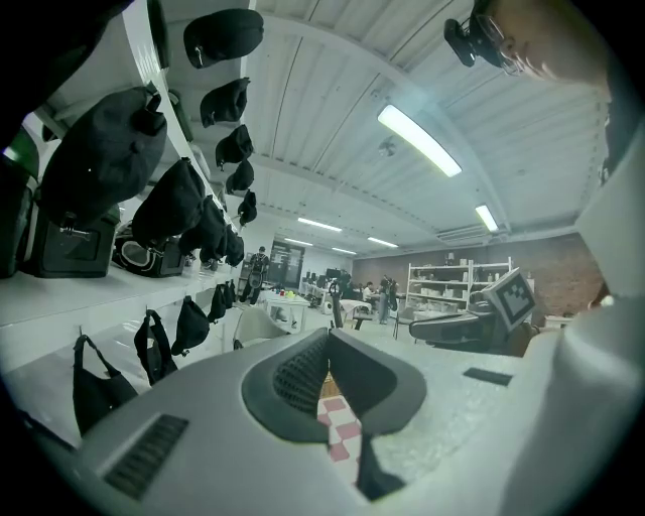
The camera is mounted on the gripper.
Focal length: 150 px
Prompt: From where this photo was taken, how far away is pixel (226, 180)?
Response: Around 0.75 metres.

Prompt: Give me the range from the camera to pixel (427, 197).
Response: It's about 2.46 metres away.

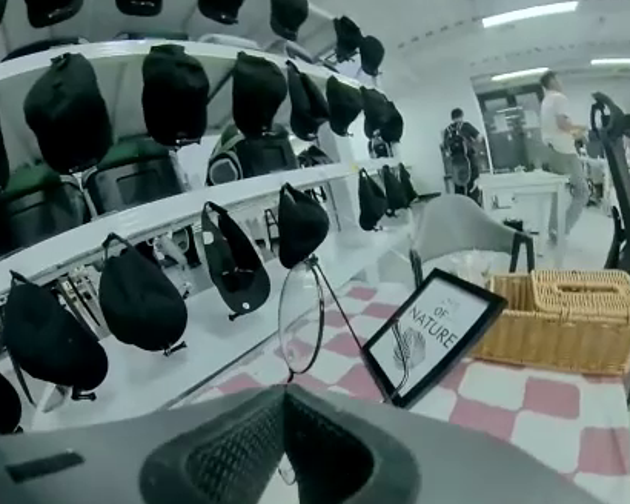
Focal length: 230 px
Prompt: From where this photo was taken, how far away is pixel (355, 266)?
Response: Around 0.94 metres.

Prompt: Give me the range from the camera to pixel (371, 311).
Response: It's about 0.54 metres away.

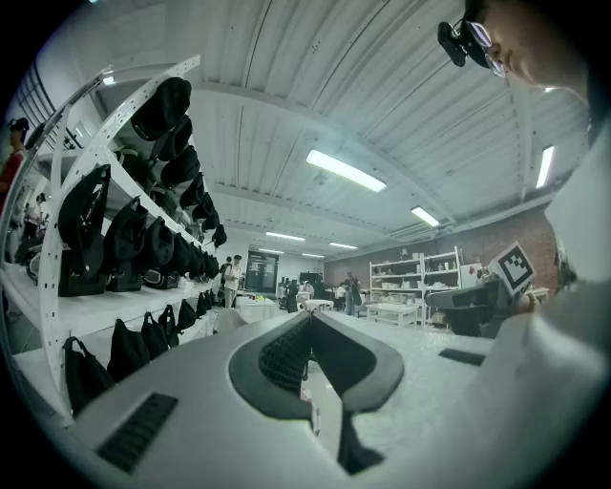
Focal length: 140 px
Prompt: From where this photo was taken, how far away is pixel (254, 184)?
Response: Around 2.57 metres.

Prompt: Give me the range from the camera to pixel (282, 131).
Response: It's about 1.49 metres away.

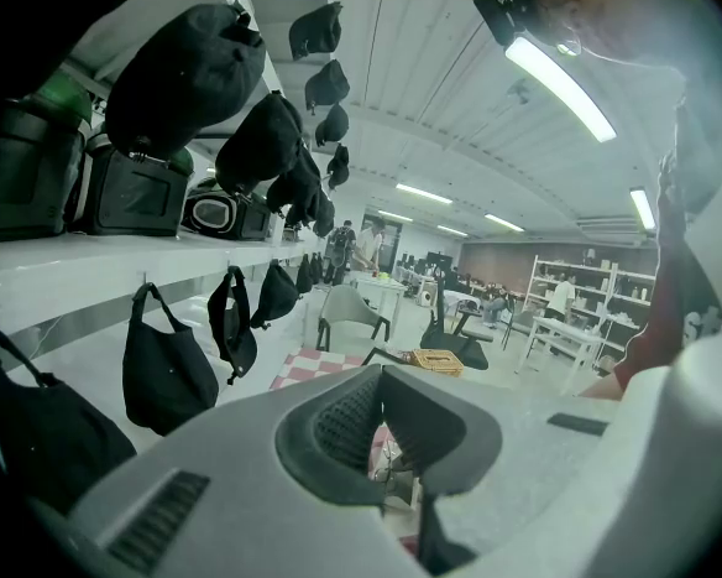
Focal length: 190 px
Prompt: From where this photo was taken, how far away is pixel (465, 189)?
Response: Around 3.16 metres.

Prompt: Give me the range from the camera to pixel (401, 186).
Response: It's about 3.08 metres away.

